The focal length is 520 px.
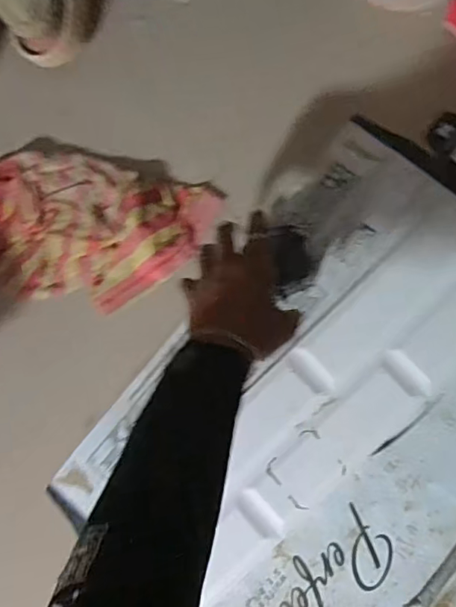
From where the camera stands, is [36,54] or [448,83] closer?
[448,83]

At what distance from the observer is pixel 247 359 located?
1.313ft

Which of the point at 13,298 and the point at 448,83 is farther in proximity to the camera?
the point at 13,298

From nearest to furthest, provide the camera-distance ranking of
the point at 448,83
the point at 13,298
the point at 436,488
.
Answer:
the point at 436,488, the point at 448,83, the point at 13,298

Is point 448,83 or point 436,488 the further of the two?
point 448,83

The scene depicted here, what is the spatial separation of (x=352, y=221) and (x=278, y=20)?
0.915 ft

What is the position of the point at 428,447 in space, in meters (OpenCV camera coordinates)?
(0.223, 0.160, 0.526)

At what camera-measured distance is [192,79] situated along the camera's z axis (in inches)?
27.29

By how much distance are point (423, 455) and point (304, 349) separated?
178mm

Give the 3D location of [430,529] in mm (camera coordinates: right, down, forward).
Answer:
(220, 245, 506)

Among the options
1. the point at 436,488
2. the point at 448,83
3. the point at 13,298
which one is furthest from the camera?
the point at 13,298

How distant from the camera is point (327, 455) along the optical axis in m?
0.55

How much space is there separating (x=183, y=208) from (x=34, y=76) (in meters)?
0.28

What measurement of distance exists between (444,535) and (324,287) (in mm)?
305

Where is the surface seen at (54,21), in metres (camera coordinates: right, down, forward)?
(-0.188, -0.320, 0.679)

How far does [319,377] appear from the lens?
564mm

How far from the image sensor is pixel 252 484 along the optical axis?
555mm

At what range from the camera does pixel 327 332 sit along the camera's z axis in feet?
1.89

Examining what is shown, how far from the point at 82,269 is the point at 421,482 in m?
0.47

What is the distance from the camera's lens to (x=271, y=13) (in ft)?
2.25

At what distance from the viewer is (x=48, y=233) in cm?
69.8

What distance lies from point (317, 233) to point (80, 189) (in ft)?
0.98

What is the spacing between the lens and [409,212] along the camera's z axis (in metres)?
0.58
